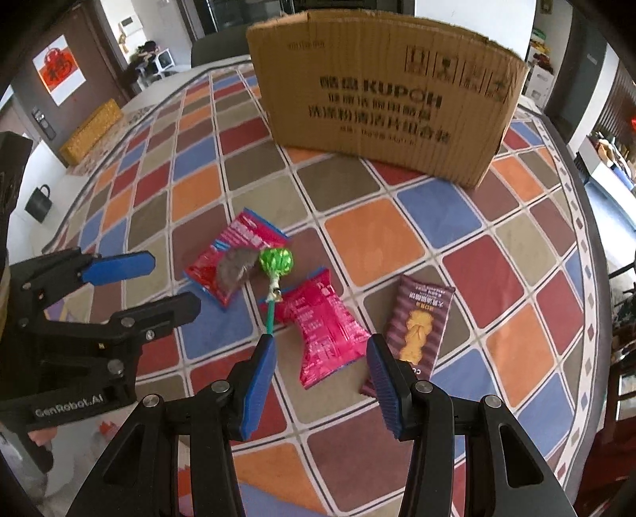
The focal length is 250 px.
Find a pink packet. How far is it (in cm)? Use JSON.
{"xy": [334, 340], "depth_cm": 14.4}
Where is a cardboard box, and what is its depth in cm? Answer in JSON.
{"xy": [418, 94], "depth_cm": 14.0}
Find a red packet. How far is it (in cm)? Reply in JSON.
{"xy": [222, 270], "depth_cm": 18.4}
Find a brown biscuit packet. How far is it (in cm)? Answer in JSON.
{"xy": [416, 327], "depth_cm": 15.6}
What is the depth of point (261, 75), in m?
0.165
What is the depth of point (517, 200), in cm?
20.1
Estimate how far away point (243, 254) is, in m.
0.187
